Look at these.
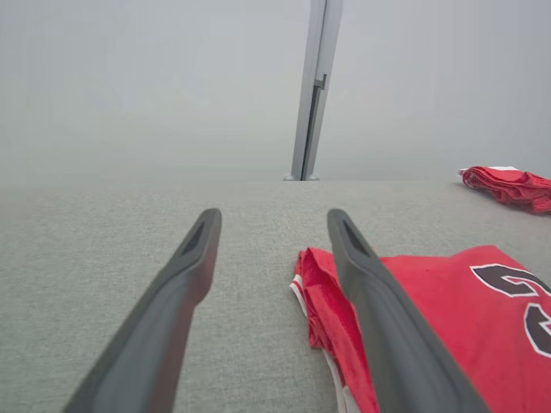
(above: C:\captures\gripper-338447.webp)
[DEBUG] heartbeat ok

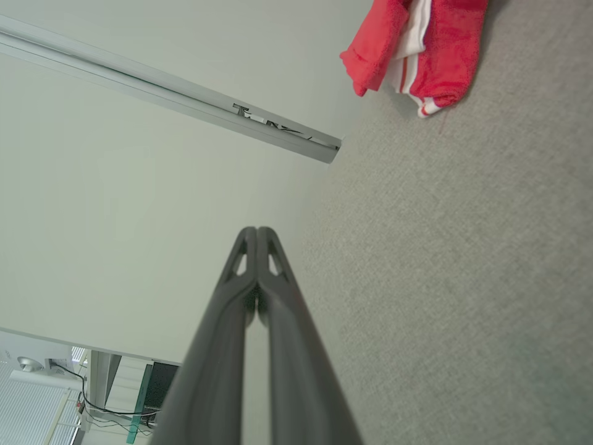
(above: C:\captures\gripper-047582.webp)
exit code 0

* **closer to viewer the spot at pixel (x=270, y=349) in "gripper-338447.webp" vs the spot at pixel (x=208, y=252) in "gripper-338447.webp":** The spot at pixel (x=208, y=252) in "gripper-338447.webp"
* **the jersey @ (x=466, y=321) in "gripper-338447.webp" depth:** 19.2 cm
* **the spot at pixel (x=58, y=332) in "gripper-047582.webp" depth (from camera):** 102.2 cm
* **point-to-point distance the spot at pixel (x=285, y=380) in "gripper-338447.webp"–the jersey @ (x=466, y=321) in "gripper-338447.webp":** 13.2 cm
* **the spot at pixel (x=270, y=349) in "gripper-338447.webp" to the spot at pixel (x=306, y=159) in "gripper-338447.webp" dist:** 62.9 cm
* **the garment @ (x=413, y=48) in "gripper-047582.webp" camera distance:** 22.5 cm
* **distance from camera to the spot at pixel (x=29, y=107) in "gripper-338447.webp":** 59.7 cm
